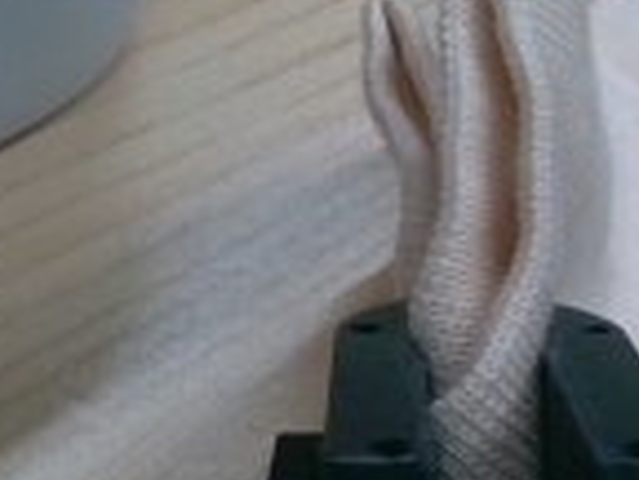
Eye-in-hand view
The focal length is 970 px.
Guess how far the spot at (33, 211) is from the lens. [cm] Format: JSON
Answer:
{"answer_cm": 15.1}
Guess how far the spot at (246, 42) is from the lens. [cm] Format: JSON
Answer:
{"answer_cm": 17.9}
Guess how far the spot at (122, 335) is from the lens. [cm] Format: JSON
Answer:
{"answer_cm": 14.2}
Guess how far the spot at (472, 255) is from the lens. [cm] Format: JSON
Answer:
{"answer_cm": 9.5}
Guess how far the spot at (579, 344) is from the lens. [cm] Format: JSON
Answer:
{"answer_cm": 9.2}
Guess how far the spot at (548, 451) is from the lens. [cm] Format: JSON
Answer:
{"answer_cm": 8.7}
